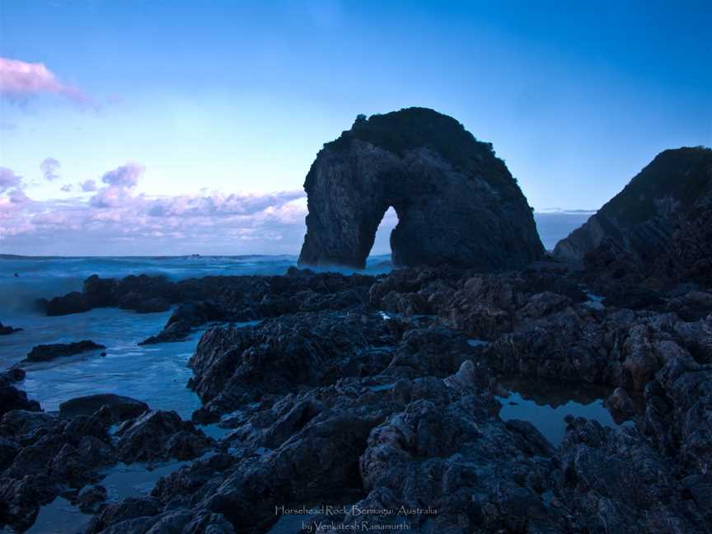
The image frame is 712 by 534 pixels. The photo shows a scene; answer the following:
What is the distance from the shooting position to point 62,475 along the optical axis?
497 centimetres

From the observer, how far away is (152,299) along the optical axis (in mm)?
21062

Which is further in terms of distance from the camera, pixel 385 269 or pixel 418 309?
pixel 385 269

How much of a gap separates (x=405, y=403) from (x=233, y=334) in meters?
4.71

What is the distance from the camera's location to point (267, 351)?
8.35 metres

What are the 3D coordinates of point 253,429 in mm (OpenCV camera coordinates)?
(-1239, 1966, 6012)

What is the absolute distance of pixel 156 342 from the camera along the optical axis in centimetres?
1306

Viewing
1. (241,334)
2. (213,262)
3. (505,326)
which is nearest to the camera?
(241,334)

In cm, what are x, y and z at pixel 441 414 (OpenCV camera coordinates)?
(85, 147, 499)

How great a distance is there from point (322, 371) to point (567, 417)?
4.00 metres

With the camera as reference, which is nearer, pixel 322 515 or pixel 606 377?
pixel 322 515

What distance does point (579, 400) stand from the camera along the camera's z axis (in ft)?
24.7

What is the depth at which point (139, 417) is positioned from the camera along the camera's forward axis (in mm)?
6227

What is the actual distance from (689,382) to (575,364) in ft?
9.42

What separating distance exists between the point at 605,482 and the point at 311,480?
2.43 metres

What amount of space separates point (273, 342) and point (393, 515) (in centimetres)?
541

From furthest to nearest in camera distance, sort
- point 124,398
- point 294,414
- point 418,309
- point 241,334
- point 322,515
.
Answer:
point 418,309 → point 241,334 → point 124,398 → point 294,414 → point 322,515

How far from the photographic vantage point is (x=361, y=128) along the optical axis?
4316 cm

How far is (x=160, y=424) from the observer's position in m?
5.90

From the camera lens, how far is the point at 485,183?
40.8 meters

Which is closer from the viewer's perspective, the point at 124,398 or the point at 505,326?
the point at 124,398

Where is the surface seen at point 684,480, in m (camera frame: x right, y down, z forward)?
(2.60, 1.69, 3.94)

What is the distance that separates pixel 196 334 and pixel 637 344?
10.8 meters
